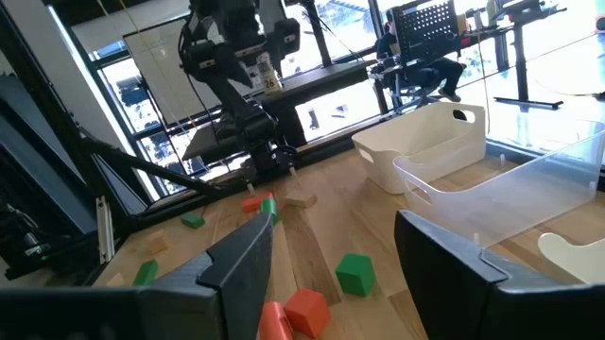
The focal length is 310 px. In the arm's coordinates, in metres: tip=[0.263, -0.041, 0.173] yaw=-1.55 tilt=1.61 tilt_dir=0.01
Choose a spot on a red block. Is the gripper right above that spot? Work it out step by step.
Red block: pixel (307, 310)
Where the gripper would land: below the image
Offset right in the image ≈ -0.061 m
Offset up in the image ≈ 0.138 m
Image right, in the arm's axes = (cos(yaw), sin(yaw)) = (cos(-1.55), sin(-1.55)) = (0.021, -1.000)
Image up, in the arm's axes = (-sin(yaw), cos(yaw)) = (1.000, 0.021)
Move = offset right * image right + offset up * image up = -0.061 * (0.021, -1.000) + 0.138 * (1.000, 0.021) = (0.137, 0.064) m
Target = tip + move = (0.263, -0.041) + (0.137, 0.064) = (0.400, 0.023) m
Distance to move = sqrt(0.137^2 + 0.064^2) = 0.151 m
Lined up (within 0.02 m)? 0.151 >= 0.02, so no
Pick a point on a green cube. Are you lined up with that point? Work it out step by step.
Green cube: pixel (355, 275)
Where the gripper would land: below the image
Offset right in the image ≈ -0.010 m
Offset up in the image ≈ 0.168 m
Image right, in the arm's axes = (cos(yaw), sin(yaw)) = (cos(-1.55), sin(-1.55)) = (0.021, -1.000)
Image up, in the arm's axes = (-sin(yaw), cos(yaw)) = (1.000, 0.021)
Move = offset right * image right + offset up * image up = -0.010 * (0.021, -1.000) + 0.168 * (1.000, 0.021) = (0.168, 0.014) m
Target = tip + move = (0.263, -0.041) + (0.168, 0.014) = (0.431, -0.027) m
Distance to move = sqrt(0.168^2 + 0.014^2) = 0.169 m
Lined up (within 0.02 m)? 0.169 >= 0.02, so no
